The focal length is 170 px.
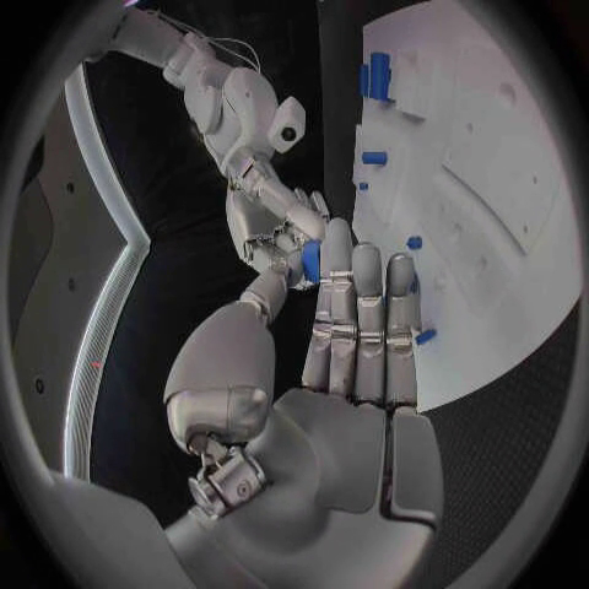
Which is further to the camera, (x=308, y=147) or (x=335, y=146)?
(x=308, y=147)

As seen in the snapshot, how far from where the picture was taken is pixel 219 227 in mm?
1183

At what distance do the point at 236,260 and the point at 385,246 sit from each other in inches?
37.32

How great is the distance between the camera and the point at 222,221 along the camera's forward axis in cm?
119.6

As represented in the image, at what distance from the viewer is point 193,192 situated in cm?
93.7

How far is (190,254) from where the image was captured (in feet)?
3.61

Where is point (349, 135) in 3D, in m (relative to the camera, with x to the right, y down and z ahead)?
(0.130, -0.320, 0.331)

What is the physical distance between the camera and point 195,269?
103.4cm

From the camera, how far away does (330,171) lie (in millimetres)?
583

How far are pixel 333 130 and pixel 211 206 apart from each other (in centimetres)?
96.9

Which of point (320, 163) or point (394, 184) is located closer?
point (394, 184)

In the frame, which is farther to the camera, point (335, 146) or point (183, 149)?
point (183, 149)

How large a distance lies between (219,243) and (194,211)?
29.9 centimetres

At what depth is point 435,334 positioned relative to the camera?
0.16 meters

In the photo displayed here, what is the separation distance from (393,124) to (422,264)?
0.17 meters

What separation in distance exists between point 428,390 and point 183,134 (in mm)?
1231

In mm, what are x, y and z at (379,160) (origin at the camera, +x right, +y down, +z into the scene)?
(120, -157, 194)

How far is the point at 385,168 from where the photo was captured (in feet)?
0.68

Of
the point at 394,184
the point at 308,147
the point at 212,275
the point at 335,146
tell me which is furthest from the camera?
the point at 212,275

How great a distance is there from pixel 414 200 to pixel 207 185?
45.62 inches

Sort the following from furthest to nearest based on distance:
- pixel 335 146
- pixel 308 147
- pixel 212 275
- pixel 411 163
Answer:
1. pixel 212 275
2. pixel 308 147
3. pixel 335 146
4. pixel 411 163

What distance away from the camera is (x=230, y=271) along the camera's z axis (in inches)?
39.46

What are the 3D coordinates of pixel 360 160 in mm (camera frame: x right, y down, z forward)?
(129, -221, 283)
